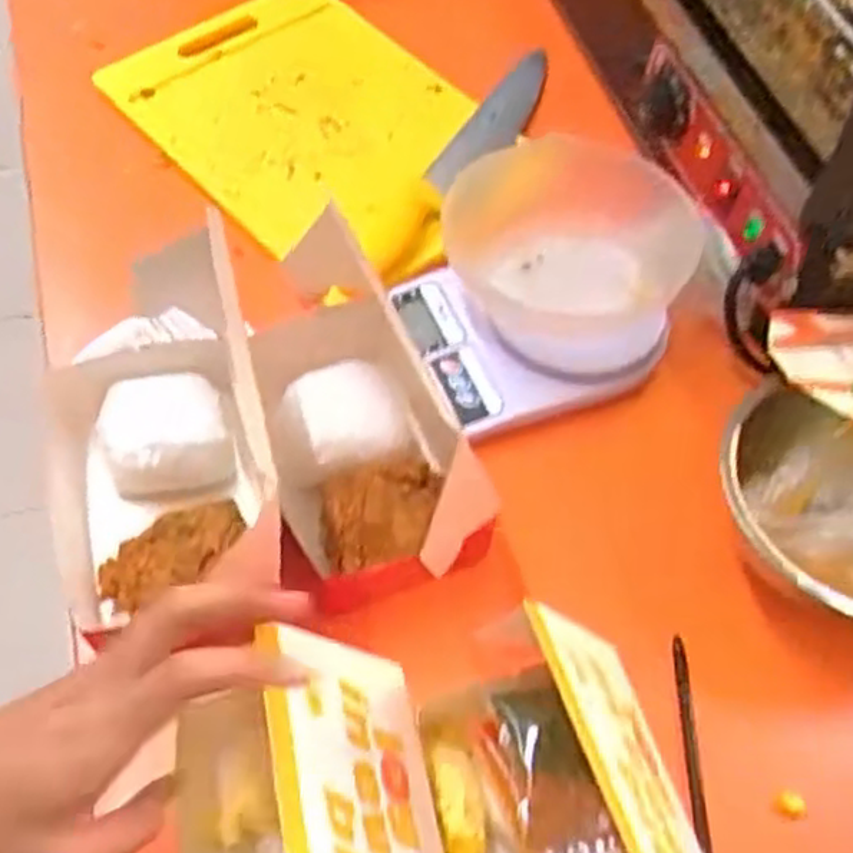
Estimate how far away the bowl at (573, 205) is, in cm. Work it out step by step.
Edge pixels: (446, 198), (703, 250)
Actual size ≈ 19.0 cm
Size in pixels = sqrt((703 - 446)^2 + (250 - 198)^2) = 262 px
Focal length ≈ 950 px
Distance from the camera = focal length * actual size / size in pixels = 950 * 19.0 / 262 = 68.9 cm
